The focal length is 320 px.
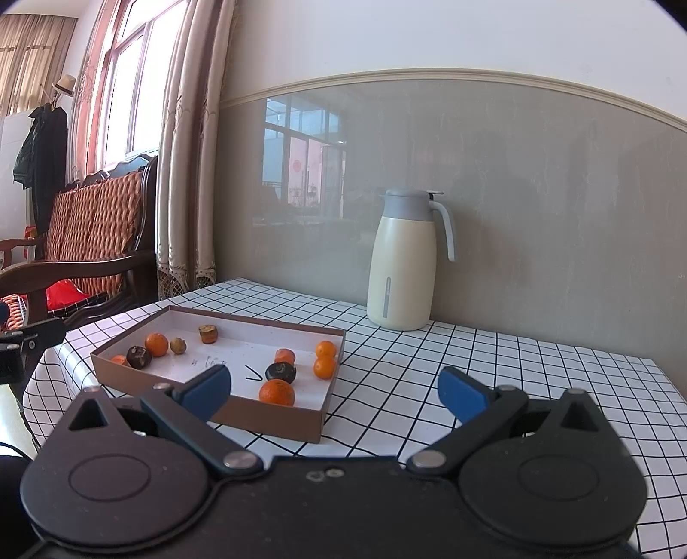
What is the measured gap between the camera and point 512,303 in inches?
24.50

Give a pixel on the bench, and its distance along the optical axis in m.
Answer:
(96,219), 1.097 m

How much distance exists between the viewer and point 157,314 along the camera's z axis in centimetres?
50.9

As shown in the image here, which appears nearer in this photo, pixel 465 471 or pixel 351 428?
pixel 465 471

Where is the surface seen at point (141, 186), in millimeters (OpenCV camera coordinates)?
(-677, -373, 912)

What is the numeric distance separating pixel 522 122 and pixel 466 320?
1.505 feet

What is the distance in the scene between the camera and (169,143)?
0.79 meters

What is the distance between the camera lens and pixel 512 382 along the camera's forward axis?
0.44 m

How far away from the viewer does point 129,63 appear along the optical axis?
127.2 centimetres

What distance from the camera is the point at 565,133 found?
1.579ft

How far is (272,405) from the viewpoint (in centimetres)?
31.1

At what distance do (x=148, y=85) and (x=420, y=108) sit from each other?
4.746 feet

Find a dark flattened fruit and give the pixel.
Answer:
[280,372]

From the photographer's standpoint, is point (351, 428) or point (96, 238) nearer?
point (351, 428)

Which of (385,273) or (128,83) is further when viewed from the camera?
(128,83)

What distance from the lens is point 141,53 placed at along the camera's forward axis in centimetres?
115.7

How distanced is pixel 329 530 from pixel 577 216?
71.8 cm

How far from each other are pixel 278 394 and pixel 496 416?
1.028ft

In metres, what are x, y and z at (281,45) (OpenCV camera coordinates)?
(-0.169, -0.744, 0.735)
